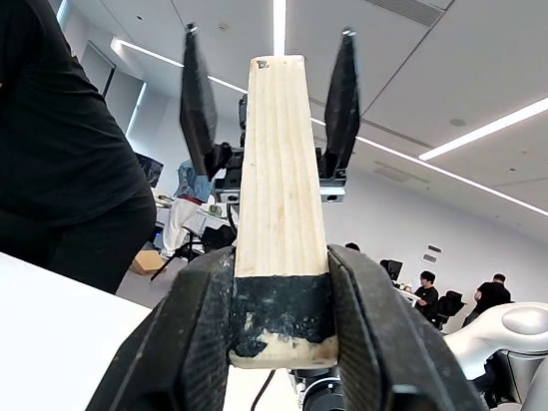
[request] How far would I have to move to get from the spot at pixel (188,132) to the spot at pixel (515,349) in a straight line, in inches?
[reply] Roughly 14.5 inches.
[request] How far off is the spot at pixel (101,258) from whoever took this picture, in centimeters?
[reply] The spot at pixel (101,258) sits about 90.0 centimeters away.
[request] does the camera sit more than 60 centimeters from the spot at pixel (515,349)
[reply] nope
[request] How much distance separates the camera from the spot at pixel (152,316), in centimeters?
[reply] 6.2 centimeters.
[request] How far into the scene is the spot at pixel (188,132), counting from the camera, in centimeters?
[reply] Roughly 18.1 centimeters.
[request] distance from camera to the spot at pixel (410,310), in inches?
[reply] Approximately 2.4 inches.
